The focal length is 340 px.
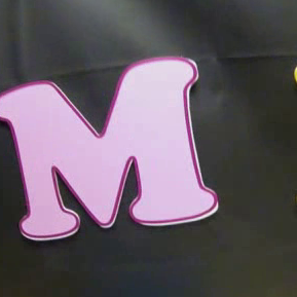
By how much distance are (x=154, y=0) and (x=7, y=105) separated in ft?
1.043

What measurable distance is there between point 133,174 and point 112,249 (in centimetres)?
15.8

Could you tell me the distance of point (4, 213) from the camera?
54.4cm

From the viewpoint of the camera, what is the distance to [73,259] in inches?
21.74

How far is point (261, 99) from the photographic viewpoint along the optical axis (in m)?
0.503

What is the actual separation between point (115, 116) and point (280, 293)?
48.2 centimetres

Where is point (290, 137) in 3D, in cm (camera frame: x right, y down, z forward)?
(23.3, -2.6, 50.5)

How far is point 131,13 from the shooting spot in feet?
1.666

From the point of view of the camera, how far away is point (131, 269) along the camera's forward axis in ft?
1.800

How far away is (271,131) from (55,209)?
0.387 metres

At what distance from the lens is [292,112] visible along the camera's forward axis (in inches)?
19.73

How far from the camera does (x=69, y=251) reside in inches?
21.62

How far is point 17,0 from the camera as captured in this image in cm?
51.5

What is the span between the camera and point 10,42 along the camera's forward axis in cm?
51.7

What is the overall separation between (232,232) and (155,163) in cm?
18.8

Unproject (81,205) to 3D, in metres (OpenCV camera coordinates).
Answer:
(-0.112, 0.108, 0.531)

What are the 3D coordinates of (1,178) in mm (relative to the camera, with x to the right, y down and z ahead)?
(-259, 54, 535)

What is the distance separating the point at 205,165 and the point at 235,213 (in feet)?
0.346
